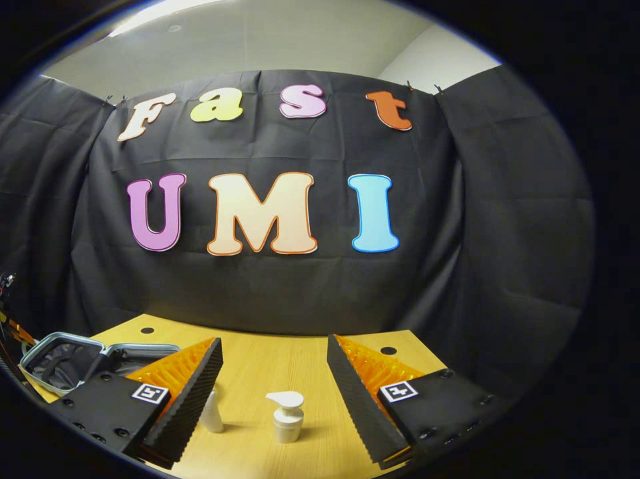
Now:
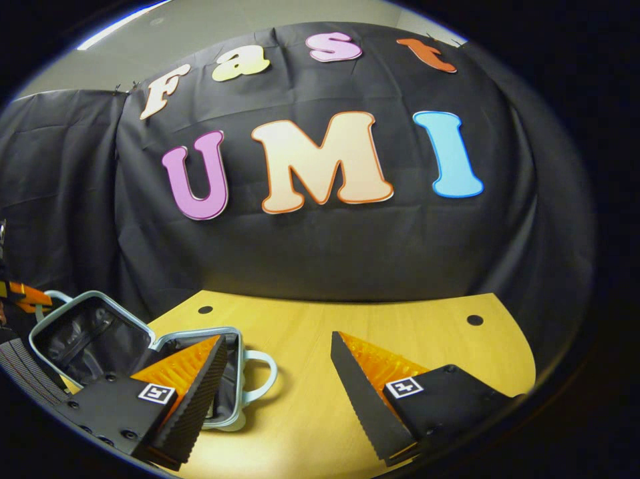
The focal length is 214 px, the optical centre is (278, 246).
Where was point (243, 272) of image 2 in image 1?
[182, 302]
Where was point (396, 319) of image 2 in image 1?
[314, 351]
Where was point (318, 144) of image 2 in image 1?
[262, 200]
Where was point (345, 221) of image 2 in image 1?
[274, 267]
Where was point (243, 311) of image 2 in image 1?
[182, 334]
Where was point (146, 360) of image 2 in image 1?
[96, 368]
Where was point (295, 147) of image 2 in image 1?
[242, 199]
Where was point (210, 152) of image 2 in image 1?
[171, 192]
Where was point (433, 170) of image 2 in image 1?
[355, 228]
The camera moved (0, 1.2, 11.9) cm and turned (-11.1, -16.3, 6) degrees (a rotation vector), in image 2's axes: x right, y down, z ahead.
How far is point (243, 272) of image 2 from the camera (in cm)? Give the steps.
Match in image 1: (182, 302)
Lens distortion: too large to triangulate
Estimated depth ≈ 72.8 cm
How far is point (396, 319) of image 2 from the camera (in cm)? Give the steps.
Match in image 1: (314, 351)
Lens distortion: too large to triangulate
Estimated depth ≈ 51.5 cm
